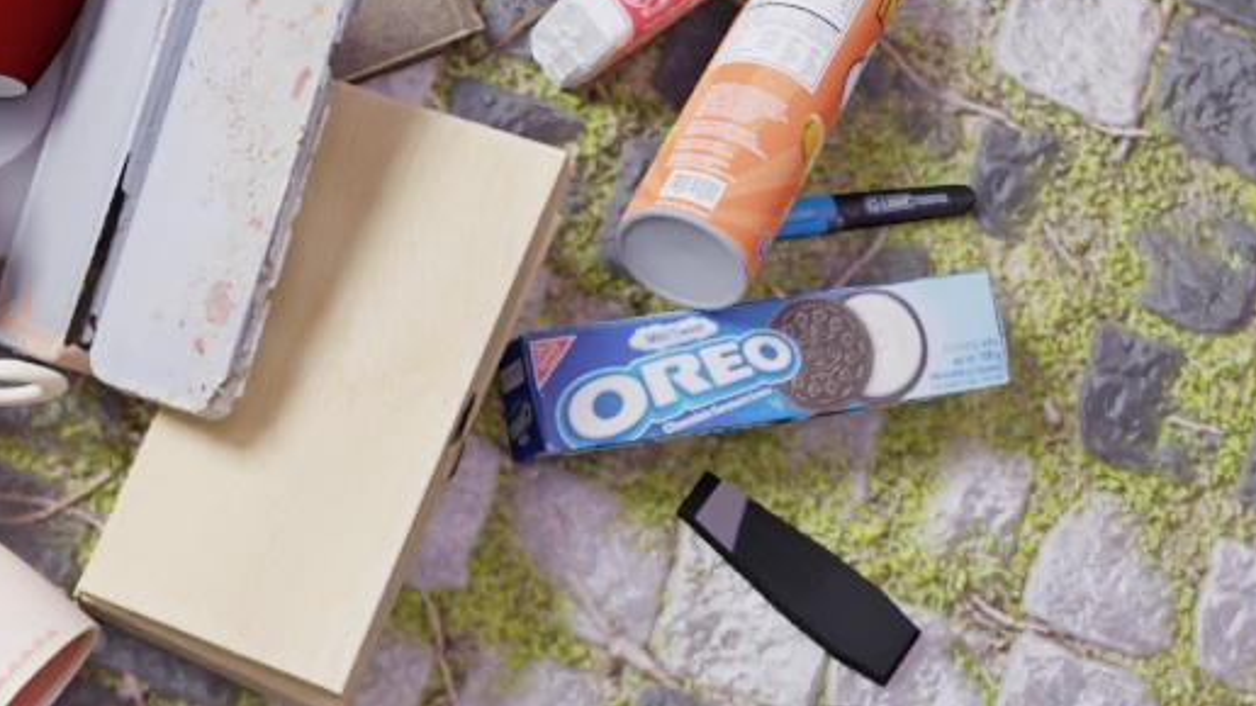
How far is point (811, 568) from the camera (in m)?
1.02
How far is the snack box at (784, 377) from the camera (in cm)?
101.7
